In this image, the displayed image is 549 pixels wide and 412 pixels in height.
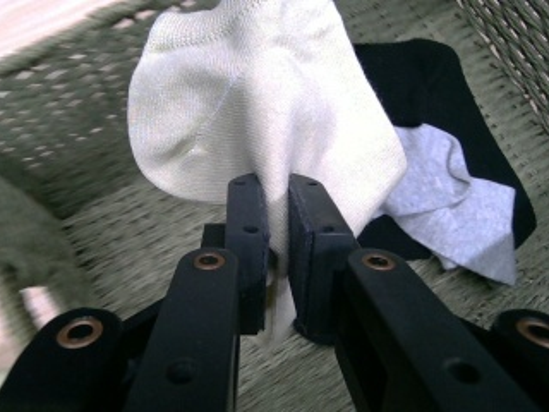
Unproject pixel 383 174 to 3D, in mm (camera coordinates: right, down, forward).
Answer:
(37, -11, 130)

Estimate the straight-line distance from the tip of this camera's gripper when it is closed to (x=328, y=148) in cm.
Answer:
2.8

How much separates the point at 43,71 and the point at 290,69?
0.142m

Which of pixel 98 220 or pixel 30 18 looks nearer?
pixel 98 220

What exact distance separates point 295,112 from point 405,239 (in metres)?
0.201

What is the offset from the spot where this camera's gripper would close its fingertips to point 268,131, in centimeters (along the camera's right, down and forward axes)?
(-0.3, -2.2, -1.0)

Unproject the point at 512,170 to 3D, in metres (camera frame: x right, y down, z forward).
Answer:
(0.188, -0.028, 0.308)

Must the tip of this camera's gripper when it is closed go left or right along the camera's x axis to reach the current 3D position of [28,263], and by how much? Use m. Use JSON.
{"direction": "left", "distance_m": 0.126}

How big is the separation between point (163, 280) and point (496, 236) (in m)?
0.240

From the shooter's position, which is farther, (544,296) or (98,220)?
(544,296)

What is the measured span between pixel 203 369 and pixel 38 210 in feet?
0.749

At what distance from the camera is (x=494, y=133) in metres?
0.317

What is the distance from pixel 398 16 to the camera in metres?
0.326

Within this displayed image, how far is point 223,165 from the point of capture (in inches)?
4.80

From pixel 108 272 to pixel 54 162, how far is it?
8.7 centimetres

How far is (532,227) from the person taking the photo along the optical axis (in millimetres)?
300

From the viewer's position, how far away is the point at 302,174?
11.8cm

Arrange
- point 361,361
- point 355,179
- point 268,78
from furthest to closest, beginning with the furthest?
point 355,179 > point 268,78 > point 361,361

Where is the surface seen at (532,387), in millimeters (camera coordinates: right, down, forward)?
(37, 26, 56)

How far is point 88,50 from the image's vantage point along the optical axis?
0.604 ft

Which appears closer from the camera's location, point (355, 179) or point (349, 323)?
point (349, 323)

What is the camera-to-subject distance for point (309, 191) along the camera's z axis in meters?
0.101

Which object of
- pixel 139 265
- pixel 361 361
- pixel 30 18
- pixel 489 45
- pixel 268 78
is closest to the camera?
pixel 361 361

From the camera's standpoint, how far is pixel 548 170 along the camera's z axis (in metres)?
0.316

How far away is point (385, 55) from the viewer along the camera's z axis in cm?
30.8

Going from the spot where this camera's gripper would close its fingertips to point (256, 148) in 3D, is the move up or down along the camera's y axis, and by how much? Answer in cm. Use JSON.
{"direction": "up", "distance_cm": 1.8}

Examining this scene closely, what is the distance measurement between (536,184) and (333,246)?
30.3cm
